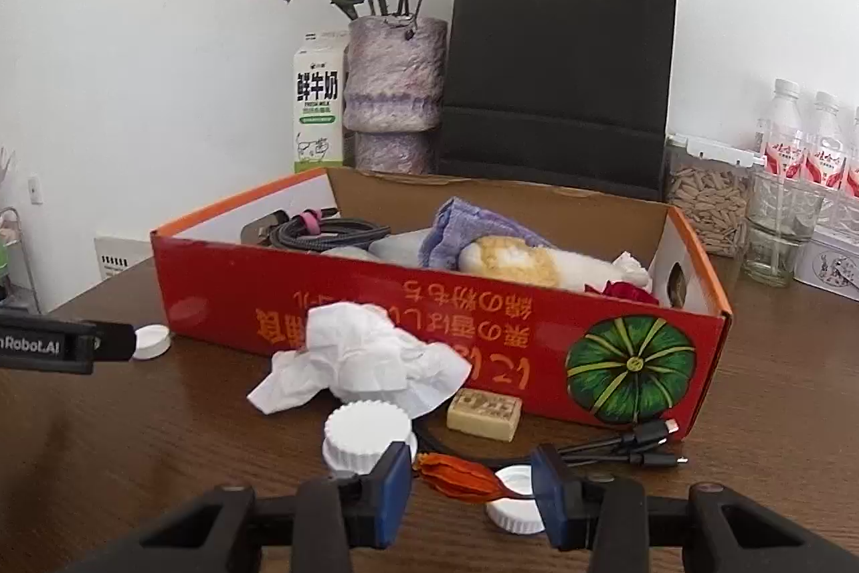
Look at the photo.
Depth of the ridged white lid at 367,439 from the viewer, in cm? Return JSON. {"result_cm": 19.8}
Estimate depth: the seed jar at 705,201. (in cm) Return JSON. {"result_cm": 49.4}
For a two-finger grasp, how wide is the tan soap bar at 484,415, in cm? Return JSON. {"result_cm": 2.3}
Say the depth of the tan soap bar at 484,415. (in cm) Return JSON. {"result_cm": 22.6}
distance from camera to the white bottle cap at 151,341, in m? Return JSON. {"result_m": 0.267}
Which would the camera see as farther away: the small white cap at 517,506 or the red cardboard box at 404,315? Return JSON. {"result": "red cardboard box"}
